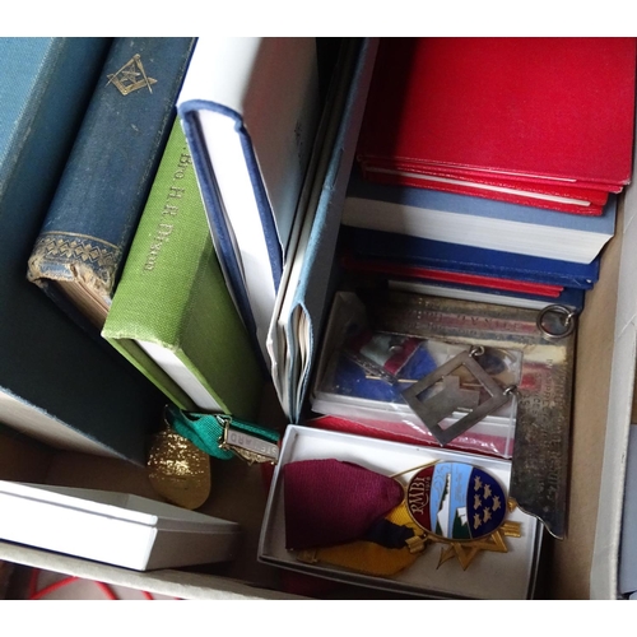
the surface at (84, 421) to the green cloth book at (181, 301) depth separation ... 5.8 cm
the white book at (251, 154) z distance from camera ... 28.7 cm
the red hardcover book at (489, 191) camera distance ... 37.7 cm
